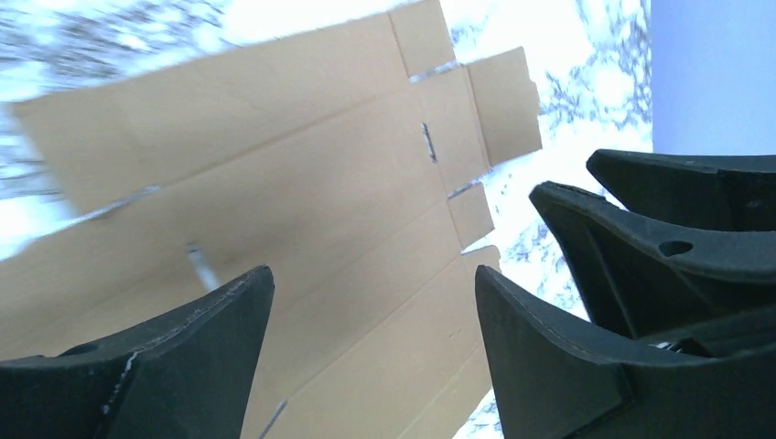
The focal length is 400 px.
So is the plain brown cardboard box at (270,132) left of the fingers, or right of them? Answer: Left.
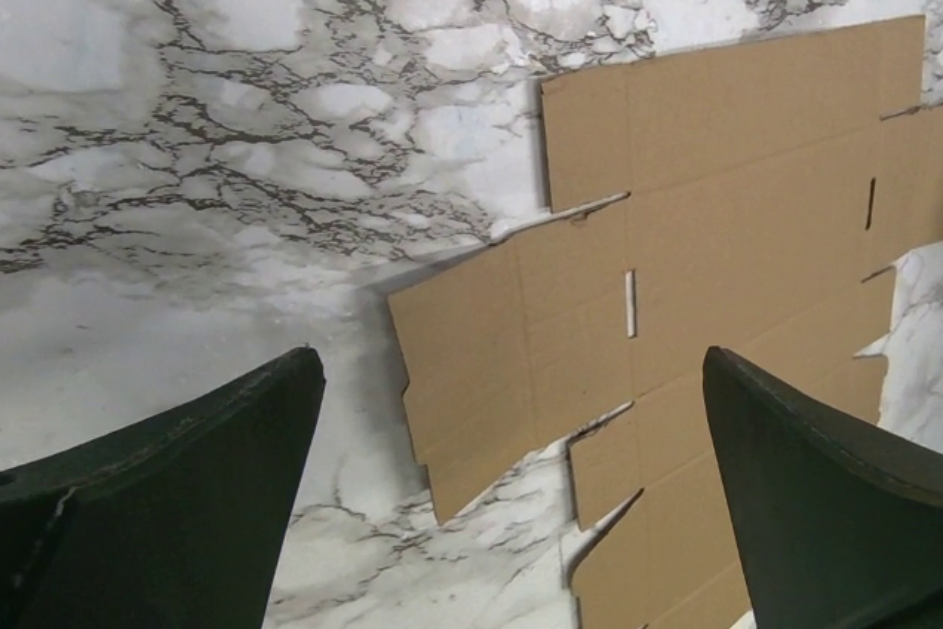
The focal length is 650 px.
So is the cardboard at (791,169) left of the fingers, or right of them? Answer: Right.
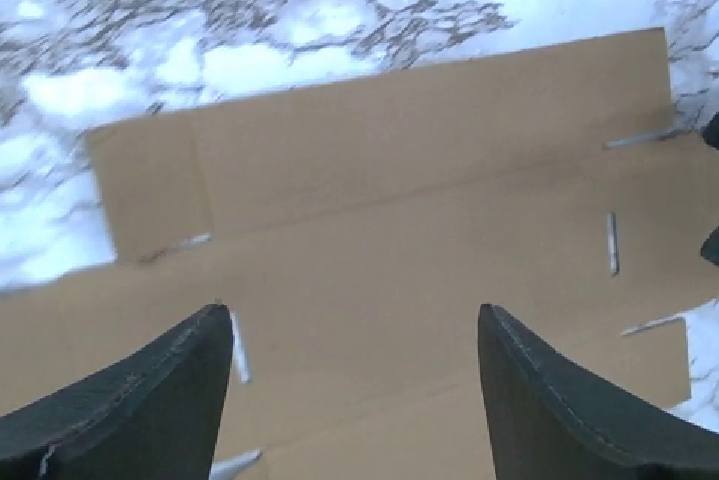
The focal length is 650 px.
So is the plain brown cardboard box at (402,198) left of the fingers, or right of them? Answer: Right.
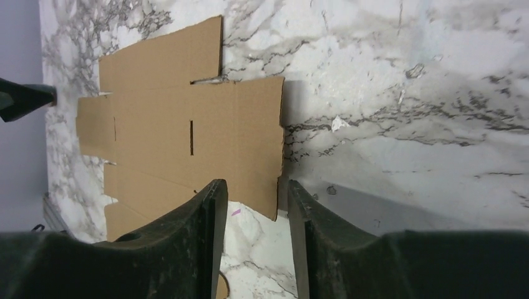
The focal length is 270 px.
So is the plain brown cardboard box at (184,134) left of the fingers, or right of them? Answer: Left.
